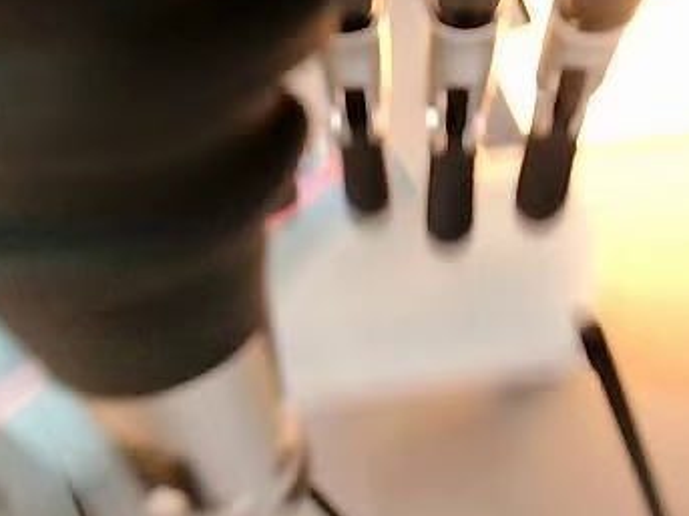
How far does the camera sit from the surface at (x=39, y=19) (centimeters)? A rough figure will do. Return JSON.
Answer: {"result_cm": 7}
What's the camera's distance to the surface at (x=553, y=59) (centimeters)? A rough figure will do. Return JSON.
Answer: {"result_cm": 12}
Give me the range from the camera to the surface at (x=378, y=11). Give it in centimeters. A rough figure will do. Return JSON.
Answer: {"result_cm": 13}
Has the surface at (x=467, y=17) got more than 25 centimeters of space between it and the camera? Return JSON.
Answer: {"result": false}
